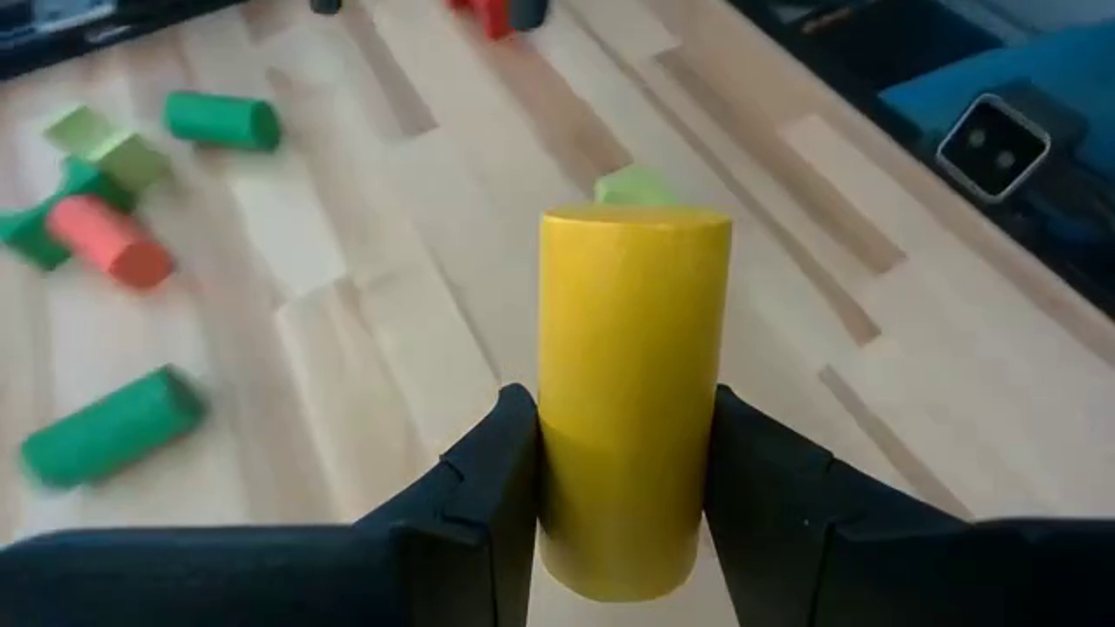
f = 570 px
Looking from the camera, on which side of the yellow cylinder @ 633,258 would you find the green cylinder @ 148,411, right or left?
Left.
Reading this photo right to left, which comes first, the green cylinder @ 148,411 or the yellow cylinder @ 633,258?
The yellow cylinder.
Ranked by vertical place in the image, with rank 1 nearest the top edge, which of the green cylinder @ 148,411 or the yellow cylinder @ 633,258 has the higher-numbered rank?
The green cylinder.
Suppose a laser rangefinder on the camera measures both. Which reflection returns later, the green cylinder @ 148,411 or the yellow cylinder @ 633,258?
The green cylinder.
